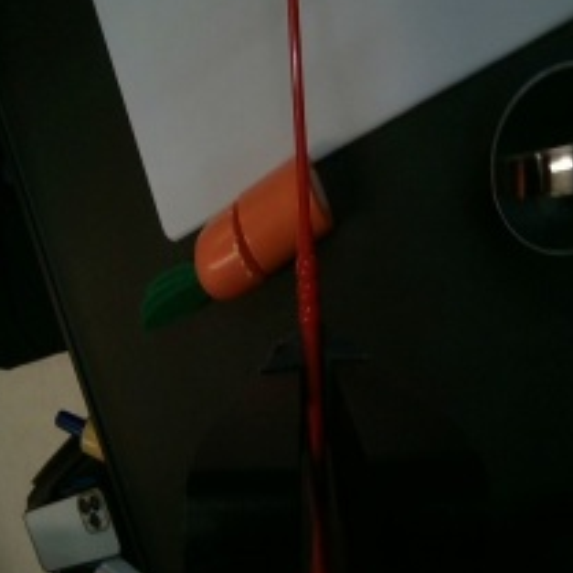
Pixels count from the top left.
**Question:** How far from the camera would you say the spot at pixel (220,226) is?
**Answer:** 22 centimetres

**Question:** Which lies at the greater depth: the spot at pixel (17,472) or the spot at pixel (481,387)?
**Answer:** The spot at pixel (17,472)

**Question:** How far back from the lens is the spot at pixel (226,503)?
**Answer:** 7 centimetres

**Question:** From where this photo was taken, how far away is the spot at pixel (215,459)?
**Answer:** 8 centimetres

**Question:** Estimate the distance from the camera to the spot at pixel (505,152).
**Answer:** 20 centimetres

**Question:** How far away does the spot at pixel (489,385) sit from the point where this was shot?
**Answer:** 22 centimetres

